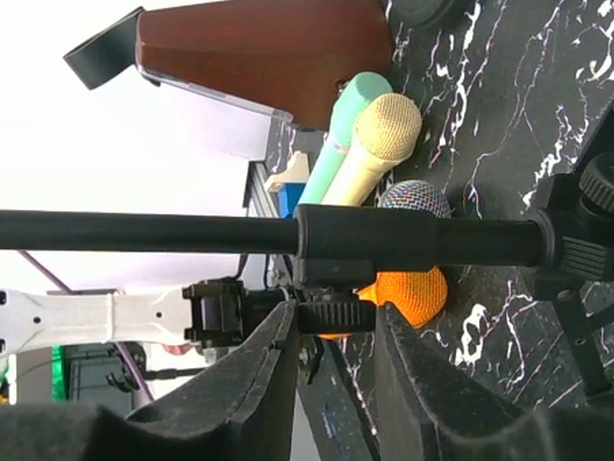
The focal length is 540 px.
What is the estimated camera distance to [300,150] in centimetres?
68.4

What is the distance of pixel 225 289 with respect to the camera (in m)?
0.650

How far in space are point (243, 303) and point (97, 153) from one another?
363mm

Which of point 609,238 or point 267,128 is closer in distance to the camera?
point 609,238

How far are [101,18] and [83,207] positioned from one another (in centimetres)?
30.6

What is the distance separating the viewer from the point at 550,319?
279 millimetres

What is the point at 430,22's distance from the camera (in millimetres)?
366

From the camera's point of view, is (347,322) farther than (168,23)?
No

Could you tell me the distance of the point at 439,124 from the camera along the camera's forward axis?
38.1 cm

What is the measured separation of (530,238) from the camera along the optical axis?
0.170 meters

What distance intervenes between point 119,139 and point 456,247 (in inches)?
29.78

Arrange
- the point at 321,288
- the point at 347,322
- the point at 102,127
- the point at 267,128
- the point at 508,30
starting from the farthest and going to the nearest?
the point at 267,128 → the point at 102,127 → the point at 508,30 → the point at 321,288 → the point at 347,322

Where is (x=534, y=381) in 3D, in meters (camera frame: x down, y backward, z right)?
(0.085, -0.290, 0.128)

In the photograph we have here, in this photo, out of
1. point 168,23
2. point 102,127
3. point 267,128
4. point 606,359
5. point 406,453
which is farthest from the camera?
point 267,128

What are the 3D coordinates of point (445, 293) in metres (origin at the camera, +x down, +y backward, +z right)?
(0.043, -0.356, 0.094)

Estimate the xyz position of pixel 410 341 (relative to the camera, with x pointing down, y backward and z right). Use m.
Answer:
(0.023, -0.107, 0.021)

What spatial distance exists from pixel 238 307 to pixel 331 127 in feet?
0.943

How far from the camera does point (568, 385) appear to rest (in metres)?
0.266

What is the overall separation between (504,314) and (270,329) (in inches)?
9.31

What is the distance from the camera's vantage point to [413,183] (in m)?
0.355

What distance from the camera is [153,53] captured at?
430 mm

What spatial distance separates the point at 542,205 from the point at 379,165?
23.6cm
